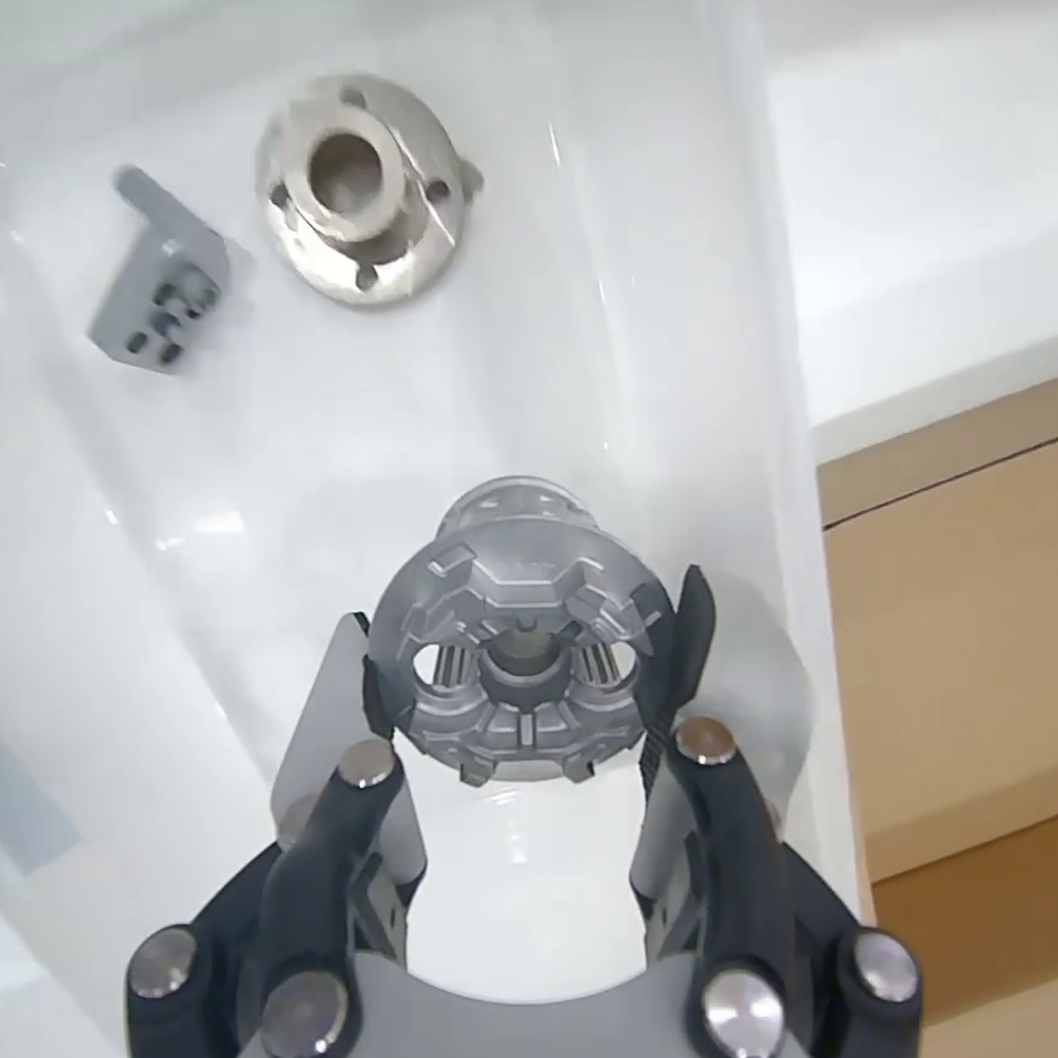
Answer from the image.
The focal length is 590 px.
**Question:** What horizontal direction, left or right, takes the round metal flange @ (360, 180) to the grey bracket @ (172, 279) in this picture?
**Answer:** Left

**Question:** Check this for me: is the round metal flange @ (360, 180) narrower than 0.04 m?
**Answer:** No

